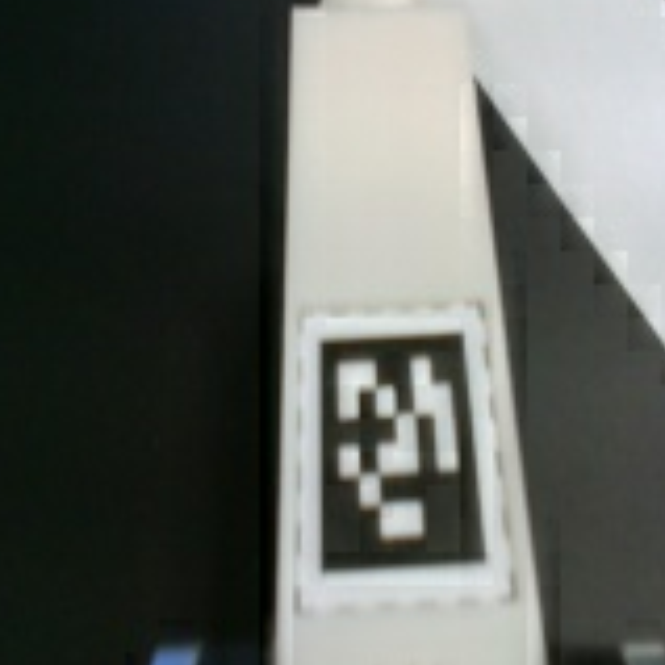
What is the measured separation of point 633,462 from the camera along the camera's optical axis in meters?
0.118

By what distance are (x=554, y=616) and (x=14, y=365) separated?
0.101m

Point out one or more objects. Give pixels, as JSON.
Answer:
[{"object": "white square-section leg", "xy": [395, 303]}]

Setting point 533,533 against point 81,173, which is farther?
point 81,173

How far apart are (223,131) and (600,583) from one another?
0.094 metres

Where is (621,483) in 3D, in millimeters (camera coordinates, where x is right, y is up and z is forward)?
(52, -15, 116)

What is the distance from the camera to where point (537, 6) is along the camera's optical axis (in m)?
0.165

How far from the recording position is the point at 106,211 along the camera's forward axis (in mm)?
142

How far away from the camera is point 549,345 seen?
127 mm

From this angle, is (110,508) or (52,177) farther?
(52,177)

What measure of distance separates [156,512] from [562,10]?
119 millimetres

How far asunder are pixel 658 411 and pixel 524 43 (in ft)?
0.207

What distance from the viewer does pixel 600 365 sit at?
12.5 centimetres

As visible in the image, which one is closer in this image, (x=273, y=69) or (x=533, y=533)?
(x=533, y=533)

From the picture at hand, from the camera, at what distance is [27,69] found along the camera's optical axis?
159 mm

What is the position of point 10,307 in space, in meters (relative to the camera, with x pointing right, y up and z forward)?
(-0.063, 0.003, 0.133)

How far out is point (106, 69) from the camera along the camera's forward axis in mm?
158

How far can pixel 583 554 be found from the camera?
0.366 ft
